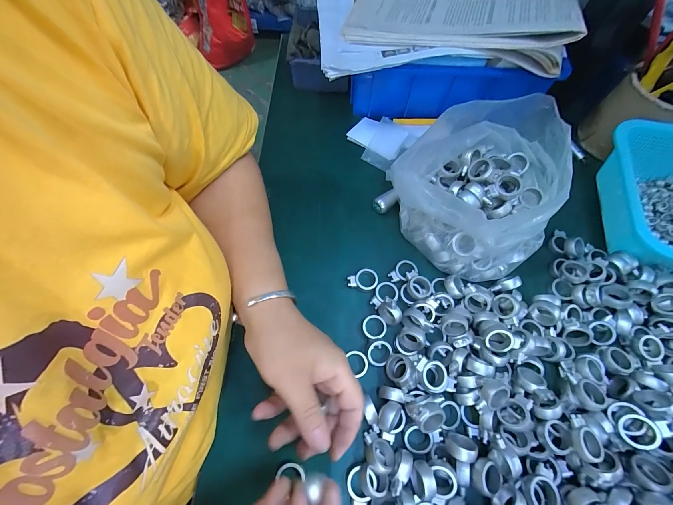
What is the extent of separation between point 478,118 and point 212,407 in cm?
40.1

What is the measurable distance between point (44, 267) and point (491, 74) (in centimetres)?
47.7

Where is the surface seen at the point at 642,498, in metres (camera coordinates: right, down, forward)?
(0.238, 0.191, 0.225)

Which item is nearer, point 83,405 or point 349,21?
point 83,405

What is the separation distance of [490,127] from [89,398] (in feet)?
1.330

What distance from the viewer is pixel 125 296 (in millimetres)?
157

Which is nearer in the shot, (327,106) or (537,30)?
(537,30)

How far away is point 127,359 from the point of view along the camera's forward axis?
0.170m

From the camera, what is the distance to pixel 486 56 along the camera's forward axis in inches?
13.97

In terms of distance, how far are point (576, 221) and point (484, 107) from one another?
0.825 feet

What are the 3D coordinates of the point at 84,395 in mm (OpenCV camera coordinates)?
(-128, 72, 147)

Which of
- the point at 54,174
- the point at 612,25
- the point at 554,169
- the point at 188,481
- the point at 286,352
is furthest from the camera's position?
the point at 612,25

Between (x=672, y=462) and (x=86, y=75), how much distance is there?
0.484 meters

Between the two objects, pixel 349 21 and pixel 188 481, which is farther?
pixel 349 21

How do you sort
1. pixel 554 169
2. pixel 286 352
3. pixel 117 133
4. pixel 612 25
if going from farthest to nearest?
pixel 612 25
pixel 554 169
pixel 286 352
pixel 117 133

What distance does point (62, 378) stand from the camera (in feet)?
0.451

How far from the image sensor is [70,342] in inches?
5.65

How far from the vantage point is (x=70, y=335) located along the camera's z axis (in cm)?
14.4

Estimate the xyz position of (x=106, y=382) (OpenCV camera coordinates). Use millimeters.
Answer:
(-127, 72, 160)

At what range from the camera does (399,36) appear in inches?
14.45

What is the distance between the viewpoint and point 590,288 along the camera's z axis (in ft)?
1.037

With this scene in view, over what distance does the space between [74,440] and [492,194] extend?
0.355 m

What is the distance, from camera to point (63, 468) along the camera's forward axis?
14.2 cm
